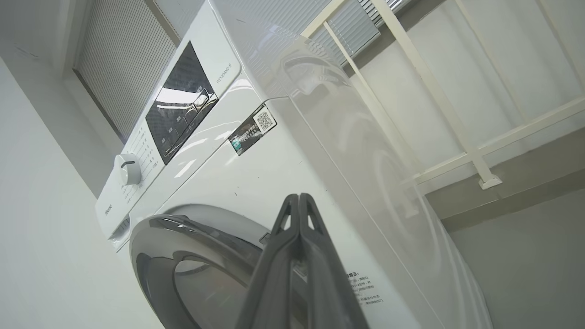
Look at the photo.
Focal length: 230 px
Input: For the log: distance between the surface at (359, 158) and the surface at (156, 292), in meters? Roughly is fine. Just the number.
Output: 0.44
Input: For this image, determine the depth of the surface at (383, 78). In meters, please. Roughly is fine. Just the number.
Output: 0.87
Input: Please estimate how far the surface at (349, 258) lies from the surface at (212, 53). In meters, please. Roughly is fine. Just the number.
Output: 0.26
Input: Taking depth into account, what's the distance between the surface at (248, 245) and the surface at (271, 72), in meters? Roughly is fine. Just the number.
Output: 0.19
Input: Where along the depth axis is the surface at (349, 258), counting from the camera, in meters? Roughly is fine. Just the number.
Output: 0.22
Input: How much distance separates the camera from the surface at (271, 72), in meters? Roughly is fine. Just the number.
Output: 0.25
